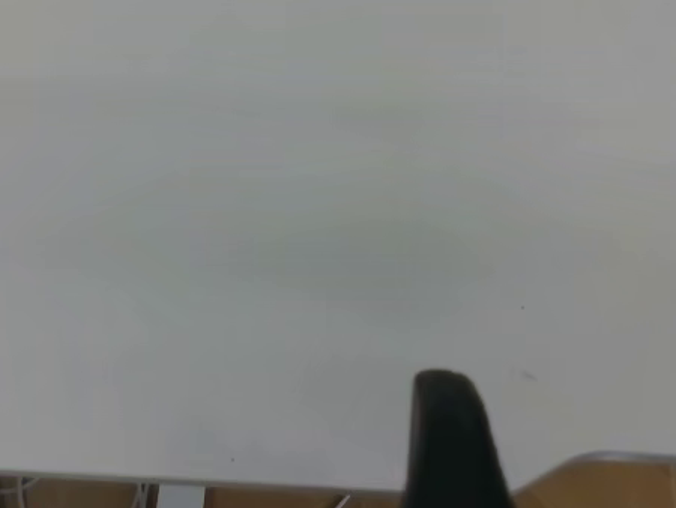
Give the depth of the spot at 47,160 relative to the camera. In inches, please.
roughly 21.1 in
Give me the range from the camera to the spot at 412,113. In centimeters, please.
roughly 55.1 cm
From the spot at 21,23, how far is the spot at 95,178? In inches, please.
roughly 4.9 in
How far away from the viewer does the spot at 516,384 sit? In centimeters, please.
roughly 48.8 cm
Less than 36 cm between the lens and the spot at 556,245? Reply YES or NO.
NO
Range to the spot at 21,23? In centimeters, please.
roughly 57.5 cm
